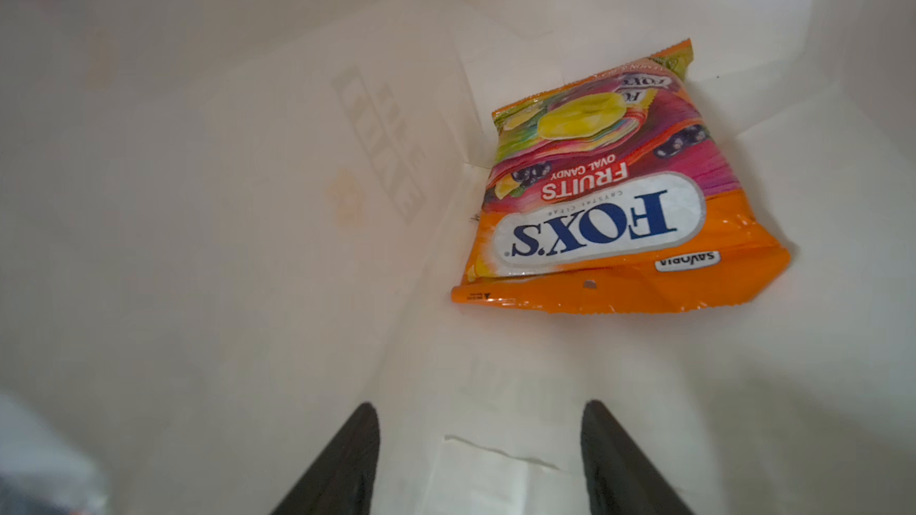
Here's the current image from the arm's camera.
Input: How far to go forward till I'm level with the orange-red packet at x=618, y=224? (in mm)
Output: About 86 mm, forward only.
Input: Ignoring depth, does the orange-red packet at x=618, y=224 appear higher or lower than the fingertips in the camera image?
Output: The orange-red packet at x=618, y=224 is higher in the camera image.
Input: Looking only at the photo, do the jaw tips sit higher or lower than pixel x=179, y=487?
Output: The jaw tips are higher in the photo.
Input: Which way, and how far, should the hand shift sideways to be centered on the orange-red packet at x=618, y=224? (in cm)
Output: 6.8 cm right, more or less.
